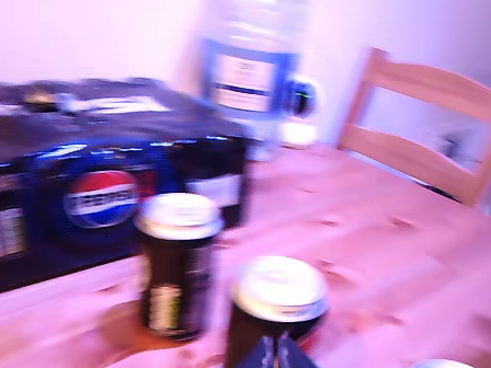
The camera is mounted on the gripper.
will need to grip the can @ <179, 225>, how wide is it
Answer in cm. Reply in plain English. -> In reality, the can @ <179, 225> is 5.5 centimeters wide.
